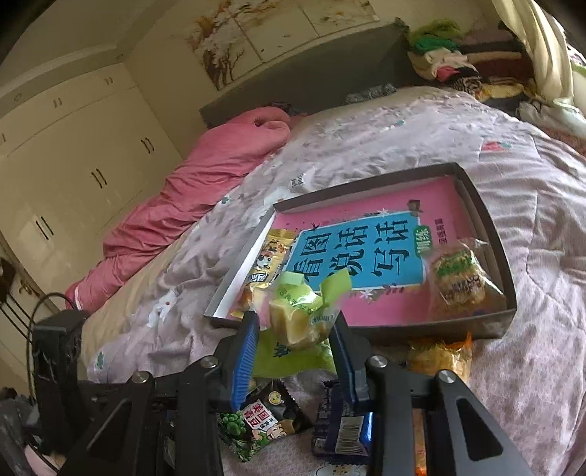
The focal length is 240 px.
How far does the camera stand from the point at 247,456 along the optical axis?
12.4 centimetres

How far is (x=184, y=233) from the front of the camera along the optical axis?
2.419 feet

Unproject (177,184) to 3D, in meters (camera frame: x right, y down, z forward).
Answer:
(-0.402, -0.194, 0.737)

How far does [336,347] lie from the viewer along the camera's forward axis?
0.09 metres

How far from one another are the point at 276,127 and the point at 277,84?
43.78 inches

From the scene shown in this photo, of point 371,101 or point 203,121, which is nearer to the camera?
point 371,101

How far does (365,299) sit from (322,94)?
2022 millimetres

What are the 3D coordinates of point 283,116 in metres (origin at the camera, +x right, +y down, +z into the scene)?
(-0.060, -0.780, 1.367)

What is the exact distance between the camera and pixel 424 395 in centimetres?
5.6

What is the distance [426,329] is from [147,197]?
9.207 ft

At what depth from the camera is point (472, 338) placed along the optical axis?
0.12m

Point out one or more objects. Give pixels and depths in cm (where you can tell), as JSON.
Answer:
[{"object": "clear round cracker pack", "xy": [461, 280]}, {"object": "yellow cake", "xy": [301, 317], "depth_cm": 10.5}, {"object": "long yellow wrapped snack", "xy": [264, 261], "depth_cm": 26.2}, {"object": "pink-and-blue book cover", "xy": [367, 253], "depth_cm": 24.5}, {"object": "dark shallow cardboard tray", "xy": [489, 329], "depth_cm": 10.9}]

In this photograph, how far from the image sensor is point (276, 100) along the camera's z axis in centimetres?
191.0

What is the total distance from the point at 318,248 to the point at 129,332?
0.38m

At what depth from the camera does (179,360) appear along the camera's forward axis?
0.23 meters

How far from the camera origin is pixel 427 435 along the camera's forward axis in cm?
4.6

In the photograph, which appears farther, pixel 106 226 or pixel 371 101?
pixel 106 226

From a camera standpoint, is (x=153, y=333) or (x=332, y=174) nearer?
(x=153, y=333)
